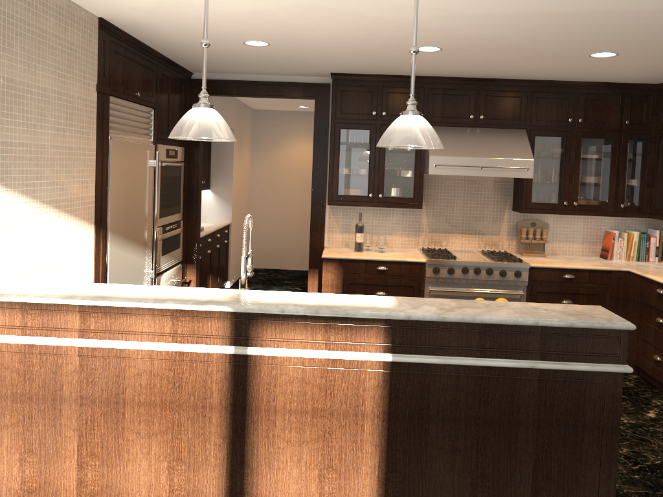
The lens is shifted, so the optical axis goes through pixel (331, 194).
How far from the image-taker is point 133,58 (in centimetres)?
420

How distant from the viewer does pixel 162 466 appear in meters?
2.53

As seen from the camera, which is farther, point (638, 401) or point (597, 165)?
point (597, 165)

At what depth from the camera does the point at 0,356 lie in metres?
2.52

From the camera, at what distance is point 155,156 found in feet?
15.6

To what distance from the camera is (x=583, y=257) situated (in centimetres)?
566

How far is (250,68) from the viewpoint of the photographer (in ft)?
17.4

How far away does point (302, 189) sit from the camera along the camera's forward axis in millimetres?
9307

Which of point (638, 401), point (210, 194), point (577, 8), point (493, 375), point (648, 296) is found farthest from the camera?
point (210, 194)

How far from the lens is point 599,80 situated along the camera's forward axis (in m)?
5.24

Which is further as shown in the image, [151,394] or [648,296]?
[648,296]

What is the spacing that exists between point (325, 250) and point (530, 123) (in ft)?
7.43

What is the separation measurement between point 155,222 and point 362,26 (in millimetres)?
2375

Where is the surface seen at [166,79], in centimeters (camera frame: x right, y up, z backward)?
(-144, 101, -500)

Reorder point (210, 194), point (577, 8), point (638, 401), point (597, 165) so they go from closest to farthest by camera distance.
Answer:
point (577, 8) < point (638, 401) < point (597, 165) < point (210, 194)

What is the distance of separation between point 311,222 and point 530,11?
3224mm

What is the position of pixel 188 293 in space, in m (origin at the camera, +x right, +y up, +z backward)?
(-0.66, -0.46, -2.64)

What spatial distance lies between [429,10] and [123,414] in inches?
101

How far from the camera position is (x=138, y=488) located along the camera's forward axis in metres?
2.53

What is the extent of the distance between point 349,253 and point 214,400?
9.55 feet

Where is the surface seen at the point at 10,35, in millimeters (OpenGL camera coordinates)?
(-1510, 745, -2686)

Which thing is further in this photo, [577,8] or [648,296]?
[648,296]

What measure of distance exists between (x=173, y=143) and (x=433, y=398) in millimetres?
3627
